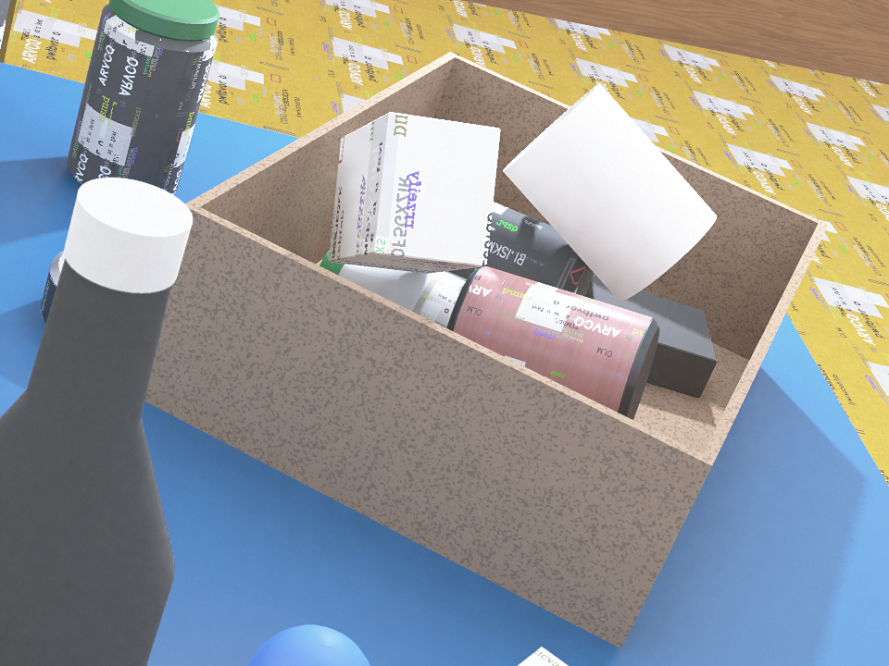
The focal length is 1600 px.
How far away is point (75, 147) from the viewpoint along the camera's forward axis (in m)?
1.064

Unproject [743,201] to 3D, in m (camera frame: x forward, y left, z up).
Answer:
(1.131, -0.211, 0.093)

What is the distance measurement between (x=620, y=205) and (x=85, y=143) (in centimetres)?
35.7

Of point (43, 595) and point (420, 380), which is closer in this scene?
point (43, 595)

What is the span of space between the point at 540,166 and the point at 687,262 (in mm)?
233

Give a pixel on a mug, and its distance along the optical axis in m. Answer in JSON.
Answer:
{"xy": [611, 194], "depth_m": 0.962}

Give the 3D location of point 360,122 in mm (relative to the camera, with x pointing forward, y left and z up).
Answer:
(1026, 54, 135)

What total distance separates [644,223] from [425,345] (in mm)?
217

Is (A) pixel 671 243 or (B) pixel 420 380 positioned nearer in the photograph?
(B) pixel 420 380

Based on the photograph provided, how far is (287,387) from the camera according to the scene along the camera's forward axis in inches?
33.27

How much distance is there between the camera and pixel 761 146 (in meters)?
4.068

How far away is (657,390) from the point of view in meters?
1.083

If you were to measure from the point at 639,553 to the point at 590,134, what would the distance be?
0.277m

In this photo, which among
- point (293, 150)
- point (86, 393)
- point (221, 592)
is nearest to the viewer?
point (86, 393)

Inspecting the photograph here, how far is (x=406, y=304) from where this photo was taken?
3.187ft

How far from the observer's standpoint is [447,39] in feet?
13.079

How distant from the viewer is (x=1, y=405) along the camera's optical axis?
0.836 metres

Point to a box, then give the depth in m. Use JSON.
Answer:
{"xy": [415, 194], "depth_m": 0.857}

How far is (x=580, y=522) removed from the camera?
2.662 ft
